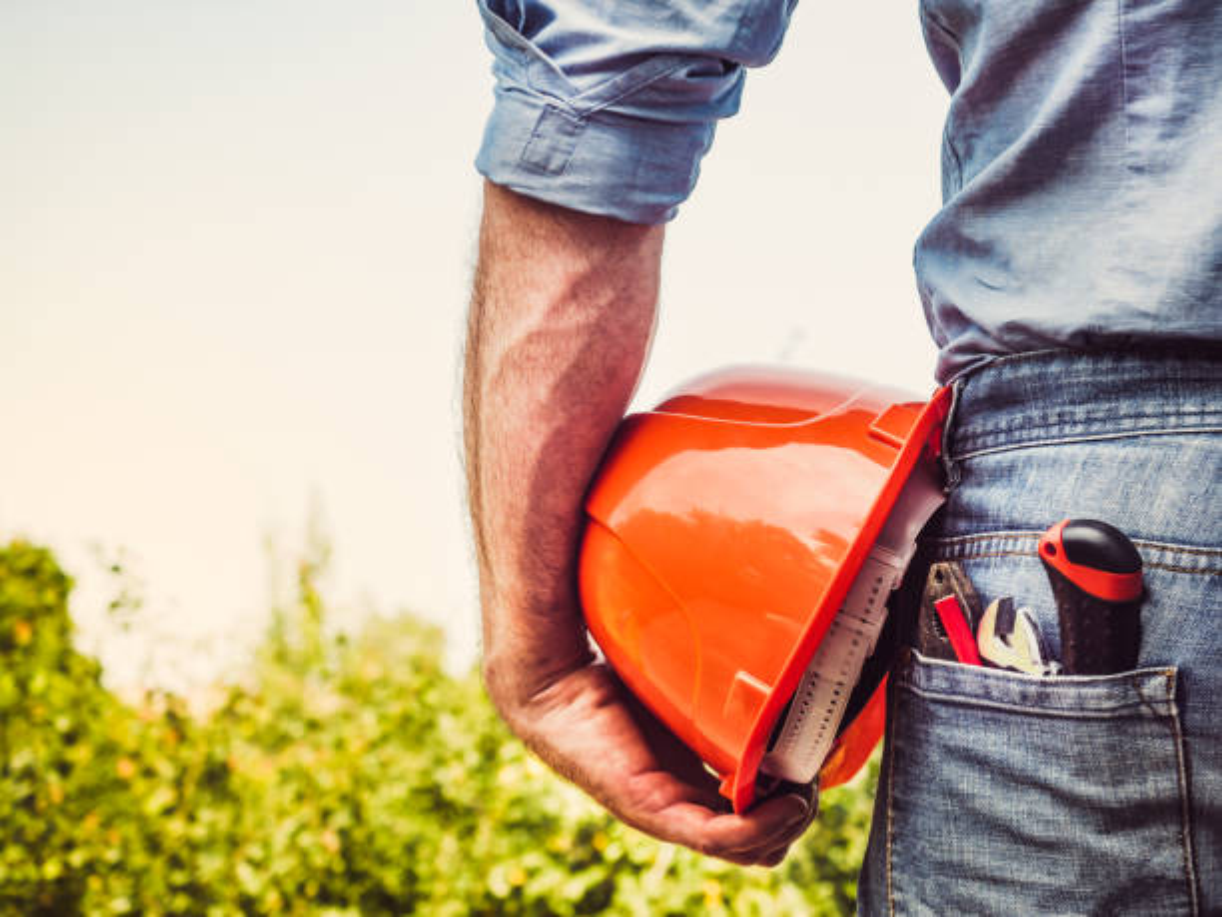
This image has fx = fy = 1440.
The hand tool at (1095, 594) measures 40 mm across.
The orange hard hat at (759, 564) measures 245 mm across.
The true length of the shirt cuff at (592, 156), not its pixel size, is 119 mm.
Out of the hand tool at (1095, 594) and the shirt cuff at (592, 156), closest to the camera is the hand tool.
